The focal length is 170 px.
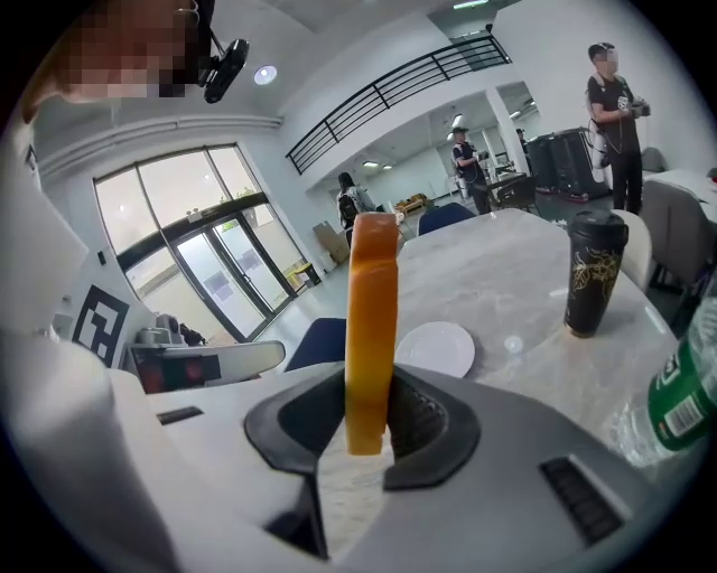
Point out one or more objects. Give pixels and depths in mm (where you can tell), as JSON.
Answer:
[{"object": "bread", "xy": [371, 325]}, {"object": "plate", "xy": [437, 349], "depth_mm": 298}]

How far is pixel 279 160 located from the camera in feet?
12.754

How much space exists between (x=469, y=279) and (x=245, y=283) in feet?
12.405

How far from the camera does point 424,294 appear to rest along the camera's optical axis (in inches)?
18.75

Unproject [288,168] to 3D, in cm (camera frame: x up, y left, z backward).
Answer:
(328.2, 213.2, -410.3)

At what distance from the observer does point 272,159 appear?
12.188 feet

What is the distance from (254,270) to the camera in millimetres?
3311

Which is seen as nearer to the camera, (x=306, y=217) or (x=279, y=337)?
(x=279, y=337)

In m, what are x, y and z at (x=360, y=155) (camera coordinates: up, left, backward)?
(3.492, 0.072, -3.997)

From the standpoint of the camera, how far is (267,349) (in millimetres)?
147

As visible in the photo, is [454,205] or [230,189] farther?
[230,189]

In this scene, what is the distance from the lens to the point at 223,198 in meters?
2.899

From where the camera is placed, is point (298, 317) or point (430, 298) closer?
point (430, 298)

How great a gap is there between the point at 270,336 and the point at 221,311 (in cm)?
105.6

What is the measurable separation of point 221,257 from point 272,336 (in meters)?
1.856

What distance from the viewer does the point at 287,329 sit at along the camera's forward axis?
8.963 ft

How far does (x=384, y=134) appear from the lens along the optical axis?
3.052 meters

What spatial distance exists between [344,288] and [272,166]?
387.7 centimetres
